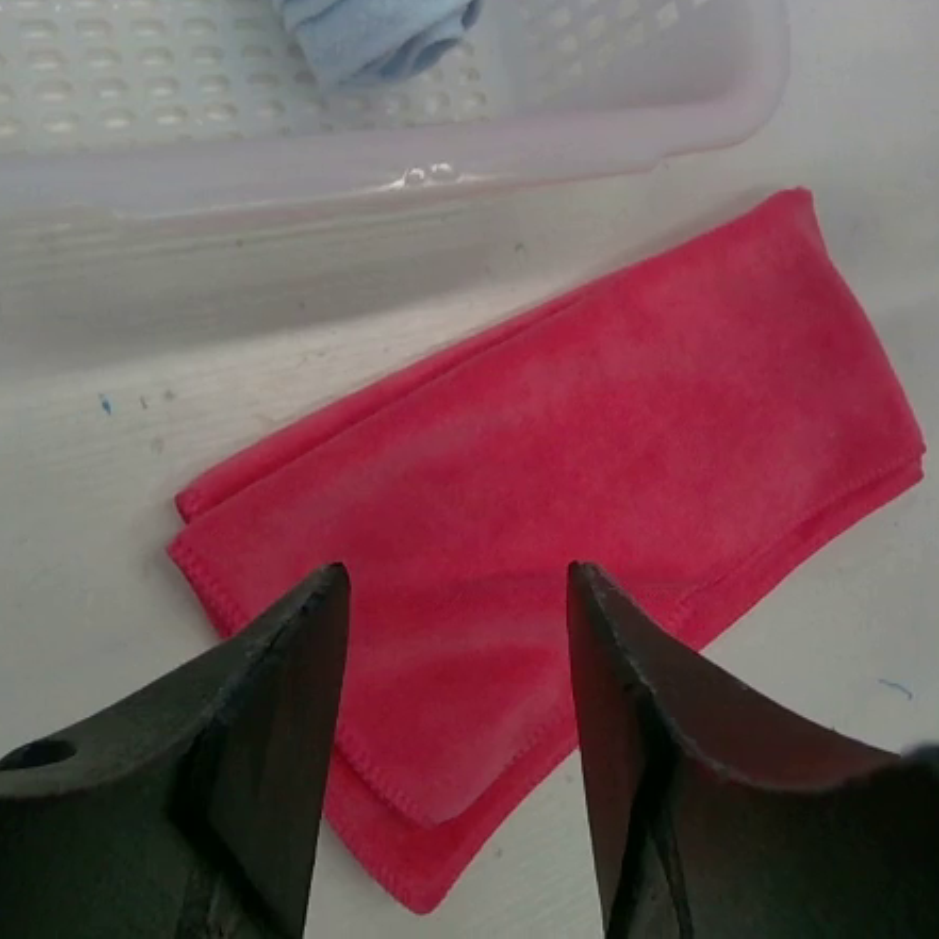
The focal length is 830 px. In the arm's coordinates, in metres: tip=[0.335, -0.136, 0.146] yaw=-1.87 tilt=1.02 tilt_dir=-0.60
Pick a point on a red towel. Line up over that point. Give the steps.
Red towel: at (678, 426)
Spot straight below the gripper: (291, 551)
Gap right in the image ≈ 0.148 m
Gap up in the image ≈ 0.048 m
Image right, in the arm's axes = (cos(yaw), sin(yaw)) = (cos(-1.87), sin(-1.87)) = (-0.295, -0.956)
Image up, in the arm's axes = (-sin(yaw), cos(yaw)) = (0.956, -0.295)
Move = gap right * image right + gap up * image up = 0.148 * (-0.295, -0.956) + 0.048 * (0.956, -0.295) = (0.002, -0.156) m
New position = tip + move = (0.335, -0.136) + (0.002, -0.156) = (0.337, -0.292) m
Distance to move = sqrt(0.002^2 + (-0.156)^2) = 0.156 m
Lined up before the move (within 0.02 m)? 0.156 >= 0.02, so no
